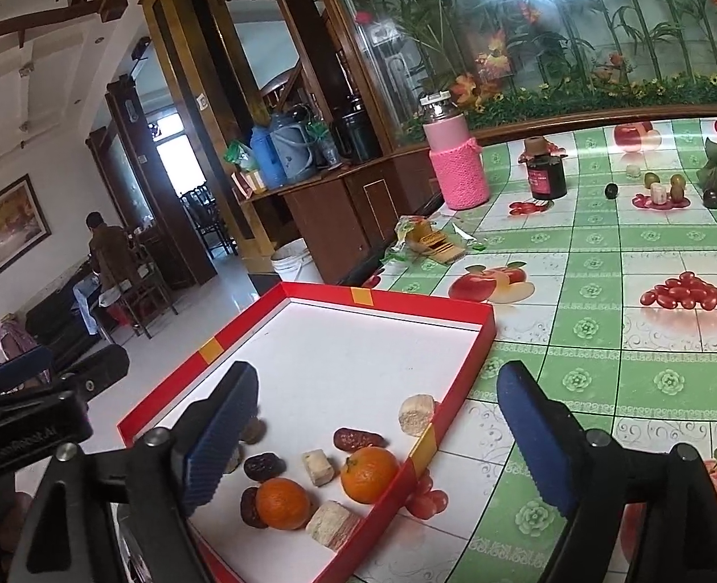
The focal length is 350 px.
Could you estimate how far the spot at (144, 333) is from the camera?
2806 millimetres
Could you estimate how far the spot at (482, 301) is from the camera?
313 millimetres
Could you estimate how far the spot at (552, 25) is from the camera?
848 millimetres
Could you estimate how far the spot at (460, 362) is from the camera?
252 millimetres
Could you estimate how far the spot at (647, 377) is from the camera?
165 millimetres
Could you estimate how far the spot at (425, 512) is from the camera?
166 millimetres
